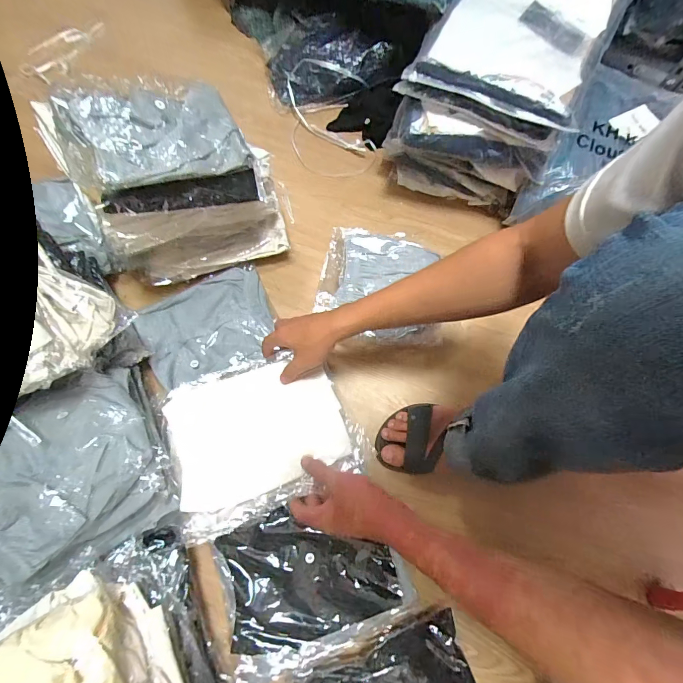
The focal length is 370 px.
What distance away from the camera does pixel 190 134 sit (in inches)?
19.58

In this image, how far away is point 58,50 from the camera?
0.833 meters

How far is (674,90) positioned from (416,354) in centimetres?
68.9

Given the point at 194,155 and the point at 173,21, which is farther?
the point at 173,21

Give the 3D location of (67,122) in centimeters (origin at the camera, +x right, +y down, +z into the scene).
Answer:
(-33.7, -27.0, 45.2)

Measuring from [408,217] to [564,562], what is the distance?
25.47 inches

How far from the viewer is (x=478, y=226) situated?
72.2cm

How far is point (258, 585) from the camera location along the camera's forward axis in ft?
1.660

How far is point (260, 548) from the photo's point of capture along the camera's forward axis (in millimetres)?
522

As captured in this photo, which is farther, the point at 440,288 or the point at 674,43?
the point at 674,43

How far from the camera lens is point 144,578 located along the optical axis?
0.431 metres

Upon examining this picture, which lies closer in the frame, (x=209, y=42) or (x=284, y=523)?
(x=284, y=523)

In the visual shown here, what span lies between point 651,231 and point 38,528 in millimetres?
621

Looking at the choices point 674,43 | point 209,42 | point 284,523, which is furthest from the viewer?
point 209,42

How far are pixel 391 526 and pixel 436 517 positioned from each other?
0.764ft

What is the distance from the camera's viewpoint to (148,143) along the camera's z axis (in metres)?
0.469

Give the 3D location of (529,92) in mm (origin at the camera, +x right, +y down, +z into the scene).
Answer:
(273, -361, 532)

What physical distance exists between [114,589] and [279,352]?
355 millimetres

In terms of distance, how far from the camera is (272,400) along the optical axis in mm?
562

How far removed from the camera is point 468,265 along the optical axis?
40.1 centimetres

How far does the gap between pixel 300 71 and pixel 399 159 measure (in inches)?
11.33

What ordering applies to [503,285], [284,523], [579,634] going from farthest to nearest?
[284,523], [503,285], [579,634]

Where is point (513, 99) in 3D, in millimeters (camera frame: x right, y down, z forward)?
(252, -355, 539)
